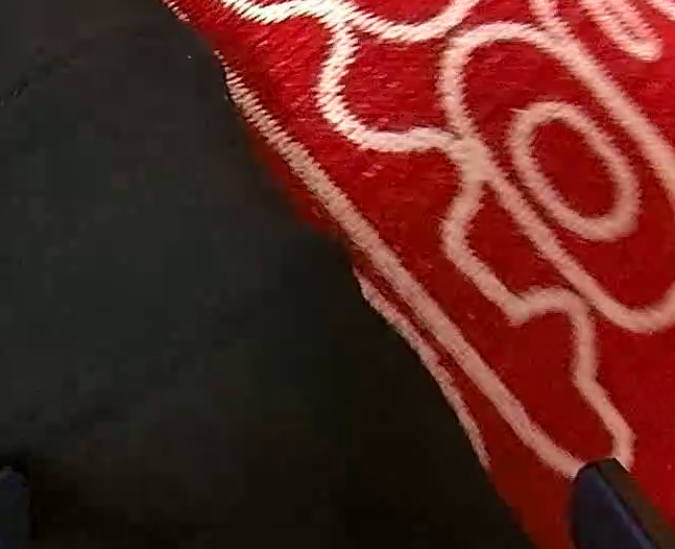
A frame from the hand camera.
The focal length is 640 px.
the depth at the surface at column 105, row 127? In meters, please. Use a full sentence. In camera coordinates, the surface at column 105, row 127 has a depth of 0.103 meters.
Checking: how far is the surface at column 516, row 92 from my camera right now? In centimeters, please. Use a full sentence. The range from the camera to the surface at column 516, row 92 is 13.9 centimeters.
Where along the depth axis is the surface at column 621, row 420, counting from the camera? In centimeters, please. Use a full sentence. Seen from the camera, the surface at column 621, row 420 lies at a depth of 13.3 centimeters.
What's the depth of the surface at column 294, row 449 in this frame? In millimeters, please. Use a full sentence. In camera coordinates, the surface at column 294, row 449 has a depth of 98 millimeters.
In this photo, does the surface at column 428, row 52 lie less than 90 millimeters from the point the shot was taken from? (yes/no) no
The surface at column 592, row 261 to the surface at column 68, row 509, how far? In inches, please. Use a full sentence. In the real scene, the surface at column 592, row 261 and the surface at column 68, row 509 are separated by 4.6 inches, point to point.
